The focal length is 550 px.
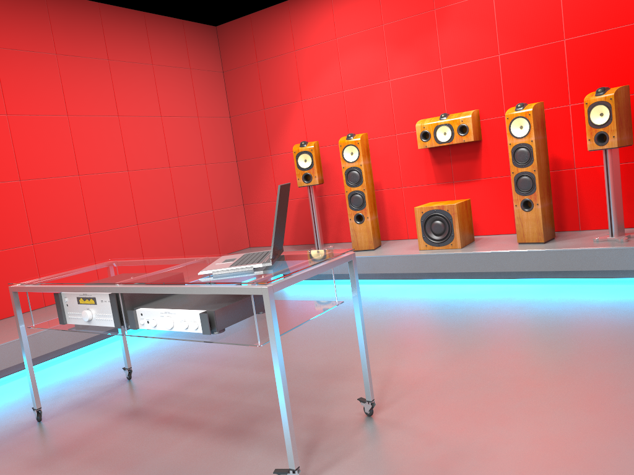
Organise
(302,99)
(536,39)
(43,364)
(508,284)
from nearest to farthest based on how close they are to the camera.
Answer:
(43,364) < (508,284) < (536,39) < (302,99)

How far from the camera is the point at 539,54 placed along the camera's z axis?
4354mm

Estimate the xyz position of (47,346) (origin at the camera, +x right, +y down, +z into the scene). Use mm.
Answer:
(-1718, 694, 3507)

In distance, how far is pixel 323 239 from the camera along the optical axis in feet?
19.0

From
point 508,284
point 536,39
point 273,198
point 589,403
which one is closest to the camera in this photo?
point 589,403

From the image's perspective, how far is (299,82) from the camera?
5618mm

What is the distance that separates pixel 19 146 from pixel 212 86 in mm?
2312

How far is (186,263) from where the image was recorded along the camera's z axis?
7.76 feet

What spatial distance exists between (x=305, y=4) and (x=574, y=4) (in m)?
2.48

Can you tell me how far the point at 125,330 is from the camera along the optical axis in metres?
2.16

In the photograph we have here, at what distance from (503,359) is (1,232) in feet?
11.8

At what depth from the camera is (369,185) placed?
4.89 metres

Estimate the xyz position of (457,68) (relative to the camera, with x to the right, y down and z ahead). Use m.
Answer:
(1.21, -1.45, 4.72)

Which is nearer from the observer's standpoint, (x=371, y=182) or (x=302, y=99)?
(x=371, y=182)

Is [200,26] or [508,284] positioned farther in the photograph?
[200,26]

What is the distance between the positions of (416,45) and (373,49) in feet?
1.44

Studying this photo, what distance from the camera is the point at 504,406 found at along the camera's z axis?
214 cm

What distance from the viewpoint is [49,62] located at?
4451mm

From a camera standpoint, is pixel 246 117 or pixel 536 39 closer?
pixel 536 39

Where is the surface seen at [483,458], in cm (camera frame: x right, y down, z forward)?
(55, 73, 180)

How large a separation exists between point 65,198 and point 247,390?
2.74 m

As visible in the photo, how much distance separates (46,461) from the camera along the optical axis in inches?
87.3

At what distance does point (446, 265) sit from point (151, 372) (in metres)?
2.31
